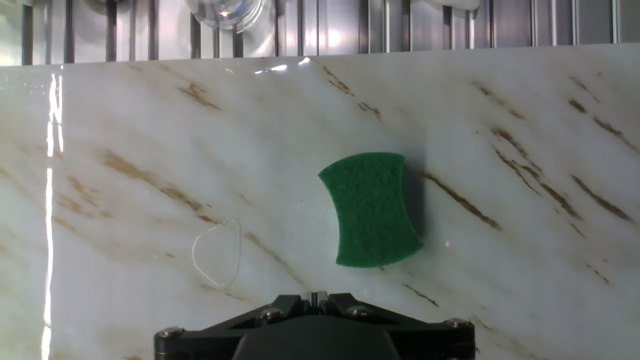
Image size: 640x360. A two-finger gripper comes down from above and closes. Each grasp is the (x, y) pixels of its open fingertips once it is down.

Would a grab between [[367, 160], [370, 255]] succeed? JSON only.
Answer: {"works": false, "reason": "too_narrow"}

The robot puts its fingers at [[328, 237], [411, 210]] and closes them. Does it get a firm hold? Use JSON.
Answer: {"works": true}

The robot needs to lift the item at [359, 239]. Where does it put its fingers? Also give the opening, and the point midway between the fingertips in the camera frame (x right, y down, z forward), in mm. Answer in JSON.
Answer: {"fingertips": [[325, 218], [411, 199]], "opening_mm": 82, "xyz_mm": [42, 30, 418]}

